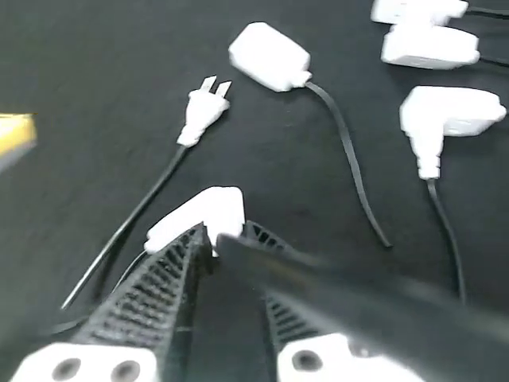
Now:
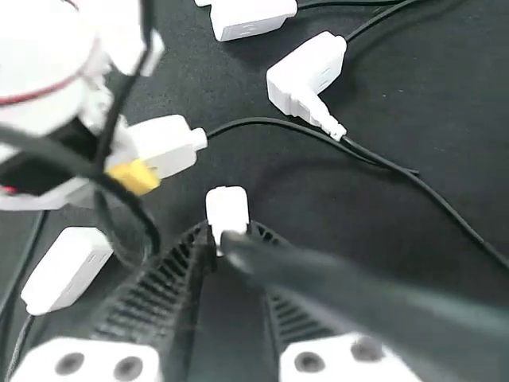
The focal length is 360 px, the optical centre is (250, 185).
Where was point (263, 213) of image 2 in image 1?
[377, 236]
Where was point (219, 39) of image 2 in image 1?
[386, 60]
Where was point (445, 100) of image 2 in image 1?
out of view
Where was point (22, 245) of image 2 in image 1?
[151, 181]
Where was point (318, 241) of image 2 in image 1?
[421, 281]
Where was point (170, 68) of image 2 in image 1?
[330, 70]
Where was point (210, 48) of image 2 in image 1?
[373, 64]
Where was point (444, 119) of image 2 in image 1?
out of view
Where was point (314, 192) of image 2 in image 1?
[431, 235]
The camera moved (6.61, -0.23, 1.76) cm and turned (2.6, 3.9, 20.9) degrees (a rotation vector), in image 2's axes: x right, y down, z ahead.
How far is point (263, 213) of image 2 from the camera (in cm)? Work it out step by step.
Same point in image 1: (377, 236)
Lens distortion: small
Corrected for the turn = (377, 236) rotated by (-2.6, -3.9, -20.9) degrees = (364, 207)
Disparity in x = 364 - 263 = 101 px
Pixels from centre = 364 - 250 = 114 px
Depth = (focal length * move right - pixels from centre * move ahead) / disparity = (360 * 6.61 - 114 * 1.76) / 101 = (2379.6 - 200.64) / 101 = 2178.96 / 101 = 21.6 cm
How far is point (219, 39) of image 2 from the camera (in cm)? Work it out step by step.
Same point in image 1: (386, 60)
Lens distortion: small
Corrected for the turn = (386, 60) rotated by (-2.6, -3.9, -20.9) degrees = (309, 45)
Disparity in x = 309 - 219 = 90 px
Pixels from centre = 309 - 250 = 59 px
Depth = (focal length * move right - pixels from centre * move ahead) / disparity = (360 * 6.61 - 59 * 1.76) / 90 = (2379.6 - 103.84) / 90 = 2275.76 / 90 = 25.3 cm
